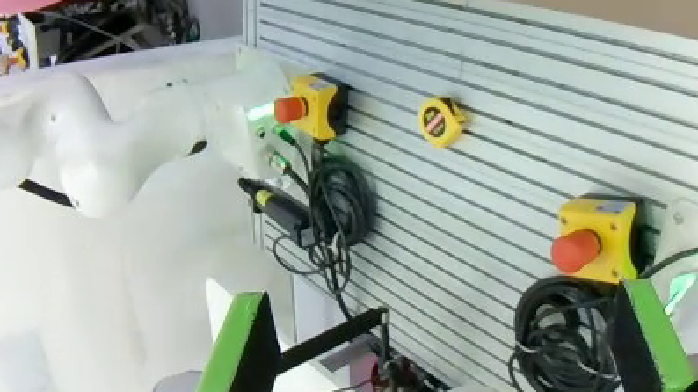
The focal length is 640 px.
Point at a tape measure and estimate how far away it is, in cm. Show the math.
Location: (440, 115)
Endpoints: (442, 99), (442, 146)
Apparent size = 146 - 99 = 47 px
Actual size ~ 5.9 cm
Distance from the camera = focal length * actual size / apparent size = 640 * 5.9 / 47 = 80.3 cm
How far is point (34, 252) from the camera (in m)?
1.691
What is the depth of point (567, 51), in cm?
66.4
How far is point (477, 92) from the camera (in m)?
0.765
